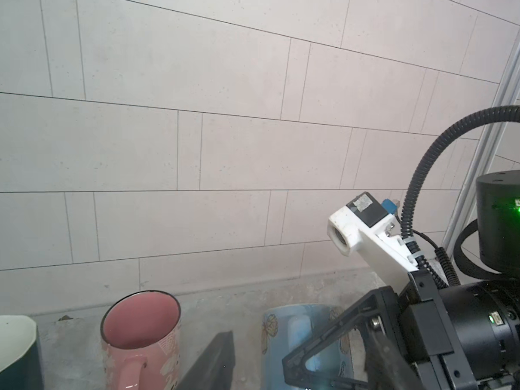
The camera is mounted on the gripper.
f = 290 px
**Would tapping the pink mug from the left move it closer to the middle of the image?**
yes

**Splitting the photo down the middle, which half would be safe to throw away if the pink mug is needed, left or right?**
right

